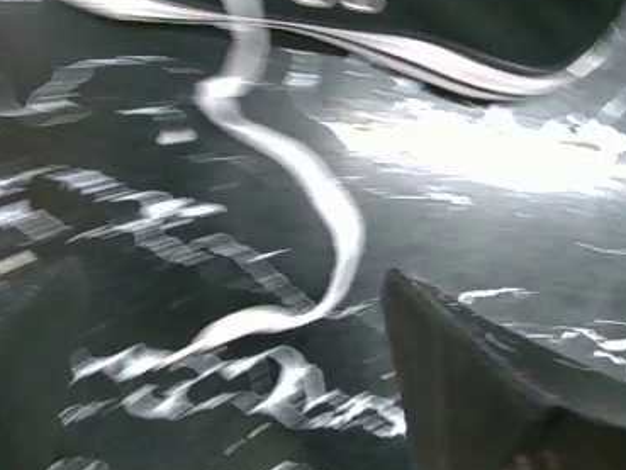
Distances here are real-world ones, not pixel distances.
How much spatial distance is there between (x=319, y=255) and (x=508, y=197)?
0.255ft

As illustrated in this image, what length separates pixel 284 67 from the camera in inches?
10.61

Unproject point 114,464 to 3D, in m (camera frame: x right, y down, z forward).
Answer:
(-0.083, 0.096, 0.275)

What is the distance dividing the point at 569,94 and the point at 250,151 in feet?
0.421

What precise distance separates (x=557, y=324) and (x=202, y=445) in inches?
5.90

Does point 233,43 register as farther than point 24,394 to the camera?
Yes

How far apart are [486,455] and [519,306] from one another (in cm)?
18.6

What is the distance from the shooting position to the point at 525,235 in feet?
0.887

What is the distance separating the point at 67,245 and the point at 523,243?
0.187 metres

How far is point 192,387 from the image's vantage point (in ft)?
0.897

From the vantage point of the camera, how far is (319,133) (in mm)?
270

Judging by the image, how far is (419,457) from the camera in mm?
127

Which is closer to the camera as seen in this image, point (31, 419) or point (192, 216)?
point (31, 419)

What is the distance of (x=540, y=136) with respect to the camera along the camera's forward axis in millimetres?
269

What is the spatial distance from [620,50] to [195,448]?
0.765 feet

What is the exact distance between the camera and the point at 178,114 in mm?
270

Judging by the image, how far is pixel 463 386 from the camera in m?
0.103

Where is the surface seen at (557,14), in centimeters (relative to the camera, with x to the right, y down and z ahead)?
(7.8, -7.1, 21.6)

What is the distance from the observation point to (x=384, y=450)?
0.273 metres

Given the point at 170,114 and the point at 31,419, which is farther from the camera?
the point at 170,114

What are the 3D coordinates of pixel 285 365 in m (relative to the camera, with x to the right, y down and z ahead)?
(-0.012, 0.053, 0.273)
